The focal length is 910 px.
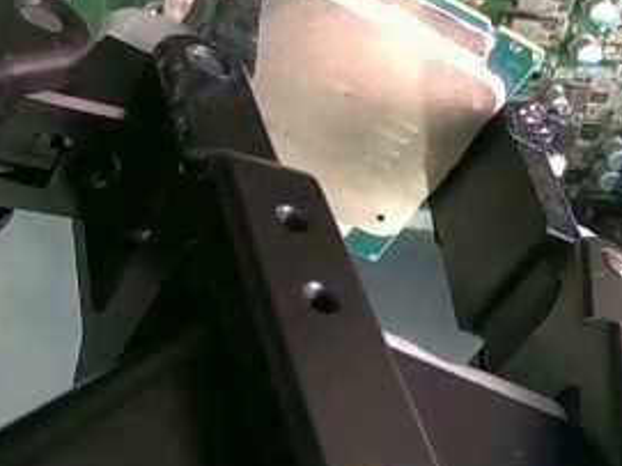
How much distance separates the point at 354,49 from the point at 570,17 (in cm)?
17.5

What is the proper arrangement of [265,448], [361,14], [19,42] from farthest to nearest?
[361,14], [19,42], [265,448]

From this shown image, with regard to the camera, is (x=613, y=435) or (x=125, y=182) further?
(x=125, y=182)

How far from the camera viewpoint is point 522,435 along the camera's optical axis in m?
0.088

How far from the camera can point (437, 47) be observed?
138mm

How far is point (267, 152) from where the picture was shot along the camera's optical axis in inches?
4.04

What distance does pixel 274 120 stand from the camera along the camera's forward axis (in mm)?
146

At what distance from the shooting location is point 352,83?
0.141 metres

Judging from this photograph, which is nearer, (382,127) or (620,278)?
(620,278)

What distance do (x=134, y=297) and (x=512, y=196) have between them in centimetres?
5.8

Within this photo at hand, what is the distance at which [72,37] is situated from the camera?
105 mm

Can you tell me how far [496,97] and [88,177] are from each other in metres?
0.065

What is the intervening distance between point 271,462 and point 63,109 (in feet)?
0.183

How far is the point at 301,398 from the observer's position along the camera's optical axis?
2.78 inches

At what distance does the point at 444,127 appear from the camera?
5.72 inches

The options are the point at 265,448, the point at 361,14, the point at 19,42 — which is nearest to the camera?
the point at 265,448

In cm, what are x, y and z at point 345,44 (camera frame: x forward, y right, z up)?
(13.7, 0.5, 2.9)

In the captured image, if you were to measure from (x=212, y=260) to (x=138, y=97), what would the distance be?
3.7cm

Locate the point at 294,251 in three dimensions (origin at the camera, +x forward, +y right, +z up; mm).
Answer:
(85, -1, -2)

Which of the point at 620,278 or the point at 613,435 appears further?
the point at 620,278

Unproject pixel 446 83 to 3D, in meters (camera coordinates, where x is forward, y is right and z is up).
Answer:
(0.141, 0.021, 0.023)

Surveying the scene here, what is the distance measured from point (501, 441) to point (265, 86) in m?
0.075

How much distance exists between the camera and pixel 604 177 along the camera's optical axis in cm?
32.1
